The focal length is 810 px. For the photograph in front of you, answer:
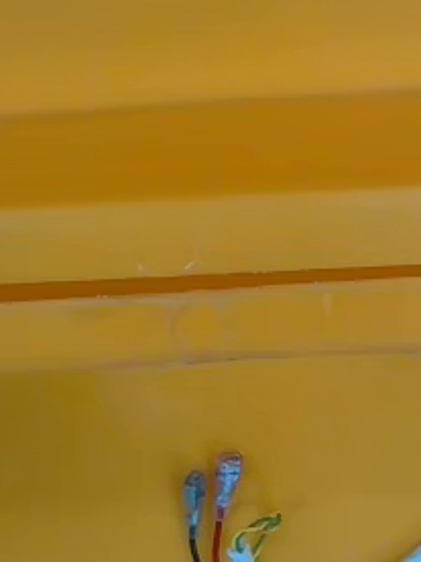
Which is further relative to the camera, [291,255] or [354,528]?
[354,528]

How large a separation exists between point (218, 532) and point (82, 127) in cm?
13.2

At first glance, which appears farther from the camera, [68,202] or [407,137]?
[407,137]

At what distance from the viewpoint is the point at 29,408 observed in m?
0.236

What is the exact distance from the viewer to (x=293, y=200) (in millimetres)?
142

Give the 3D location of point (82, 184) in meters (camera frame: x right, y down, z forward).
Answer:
(-0.025, -0.019, 0.157)

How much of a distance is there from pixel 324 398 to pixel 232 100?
89mm

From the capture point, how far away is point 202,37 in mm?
195

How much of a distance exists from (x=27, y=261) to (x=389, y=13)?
0.352 ft

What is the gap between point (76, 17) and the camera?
0.635 ft

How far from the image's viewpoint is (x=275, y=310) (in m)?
0.147

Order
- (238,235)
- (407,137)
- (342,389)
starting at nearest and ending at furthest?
(238,235) < (407,137) < (342,389)

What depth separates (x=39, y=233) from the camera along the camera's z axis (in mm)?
146

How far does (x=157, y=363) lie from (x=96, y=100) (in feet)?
0.269

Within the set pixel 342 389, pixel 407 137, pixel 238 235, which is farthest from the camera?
pixel 342 389

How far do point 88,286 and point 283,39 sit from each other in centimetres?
8.5

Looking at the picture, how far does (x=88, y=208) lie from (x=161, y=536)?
0.468 ft

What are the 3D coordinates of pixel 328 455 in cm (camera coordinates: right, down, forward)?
(3.4, 5.1, 24.0)

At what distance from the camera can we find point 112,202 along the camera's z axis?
0.145 metres

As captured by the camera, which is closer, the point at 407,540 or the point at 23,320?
the point at 23,320

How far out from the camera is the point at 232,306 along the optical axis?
0.482 feet

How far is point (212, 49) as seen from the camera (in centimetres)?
19.6

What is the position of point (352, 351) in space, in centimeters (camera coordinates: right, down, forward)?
(2.6, 1.3, 14.8)
